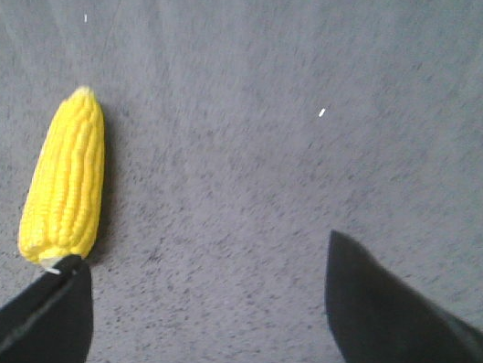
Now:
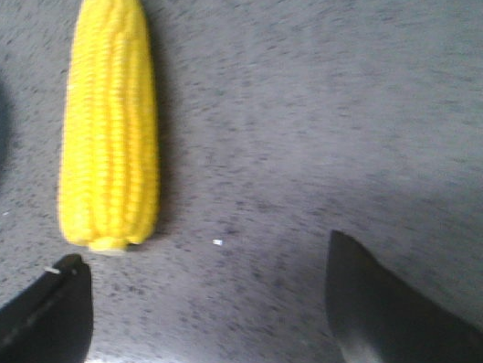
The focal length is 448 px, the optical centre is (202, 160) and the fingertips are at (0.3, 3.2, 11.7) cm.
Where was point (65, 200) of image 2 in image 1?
[25, 220]
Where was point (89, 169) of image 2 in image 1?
[49, 197]
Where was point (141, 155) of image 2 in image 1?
[89, 193]
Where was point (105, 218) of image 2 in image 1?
[56, 227]
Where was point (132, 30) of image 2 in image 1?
[94, 121]
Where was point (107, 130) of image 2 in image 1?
[66, 173]
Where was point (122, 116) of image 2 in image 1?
[79, 166]
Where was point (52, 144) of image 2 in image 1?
[17, 203]
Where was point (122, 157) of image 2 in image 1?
[75, 191]
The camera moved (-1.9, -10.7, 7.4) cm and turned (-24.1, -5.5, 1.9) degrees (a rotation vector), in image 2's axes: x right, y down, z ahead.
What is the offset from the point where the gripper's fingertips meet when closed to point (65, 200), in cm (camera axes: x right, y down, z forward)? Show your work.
Match in image 1: (25, 220)
Lens distortion: small
With the camera's turn undone = (25, 220) rotated by (24.1, 5.5, -1.9) degrees = (68, 34)
Disparity in y = 34 - 200 = -166 px
Pixels from centre = 34 - 160 = -126 px
Depth = (focal length · move down - pixels from centre · move ahead) / disparity = (448 · (-10.7) - (-126) · 7.4) / (-166) = (-4793.6 - (-932.4)) / (-166) = -3861.2 / (-166) = 23.3 cm
Right of the camera = (x - centre x) · depth / focal length = (65 - 202) · 23.3 / 448 = -7.1 cm
Down from the camera = (y - centre y) · depth / focal length = (200 - 160) · 23.3 / 448 = 2.1 cm
From the fingertips = (right, down, depth) - fingertips = (-7.1, 2.1, 23.3) - (0.3, 3.2, 11.7) = (-7.4, -1.1, 11.6) cm
Between the fingers? no
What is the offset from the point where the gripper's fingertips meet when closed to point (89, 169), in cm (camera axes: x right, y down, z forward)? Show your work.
Match in image 1: (49, 197)
Lens distortion: small
With the camera's turn undone = (49, 197) rotated by (24.1, 5.5, -1.9) degrees = (88, 9)
Disparity in y = 9 - 169 = -160 px
Pixels from centre = 9 - 160 = -151 px
Depth = (focal length · move down - pixels from centre · move ahead) / disparity = (448 · (-10.7) - (-151) · 7.4) / (-160) = (-4793.6 - (-1117.4)) / (-160) = -3676.2 / (-160) = 23.0 cm
Right of the camera = (x - centre x) · depth / focal length = (89 - 202) · 23.0 / 448 = -5.8 cm
Down from the camera = (y - centre y) · depth / focal length = (169 - 160) · 23.0 / 448 = 0.5 cm
From the fingertips = (right, down, depth) - fingertips = (-5.8, 0.5, 23.0) - (0.3, 3.2, 11.7) = (-6.1, -2.7, 11.3) cm
Between the fingers? no
